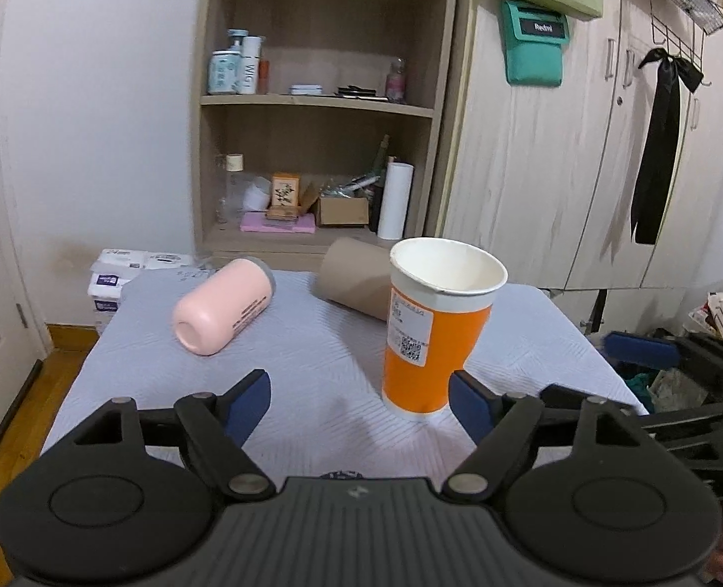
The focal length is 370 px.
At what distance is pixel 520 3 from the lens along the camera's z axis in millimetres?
483

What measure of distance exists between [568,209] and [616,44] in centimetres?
43.6

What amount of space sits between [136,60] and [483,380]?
114.9 centimetres

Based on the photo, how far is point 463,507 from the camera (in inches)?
2.11

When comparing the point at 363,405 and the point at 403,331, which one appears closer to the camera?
the point at 403,331

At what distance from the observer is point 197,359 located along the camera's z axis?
32.1 cm

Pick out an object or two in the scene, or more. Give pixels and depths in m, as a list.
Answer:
- table (301, 360): 0.347 m
- orange cup (434, 350): 0.251 m

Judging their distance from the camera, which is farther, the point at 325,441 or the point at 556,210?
the point at 556,210

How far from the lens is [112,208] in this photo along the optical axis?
3.184ft

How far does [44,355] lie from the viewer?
1.101 meters

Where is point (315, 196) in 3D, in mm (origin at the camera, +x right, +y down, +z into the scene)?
(-113, -241, 904)

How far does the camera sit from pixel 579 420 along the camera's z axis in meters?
0.078

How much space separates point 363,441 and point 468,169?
58.0cm

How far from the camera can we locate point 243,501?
56 millimetres

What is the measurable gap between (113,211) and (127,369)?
3.117 feet

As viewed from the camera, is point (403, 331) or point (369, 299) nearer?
point (403, 331)

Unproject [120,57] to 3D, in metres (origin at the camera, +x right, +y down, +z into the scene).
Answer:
(-0.695, -0.682, 0.746)

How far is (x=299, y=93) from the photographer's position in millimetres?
716
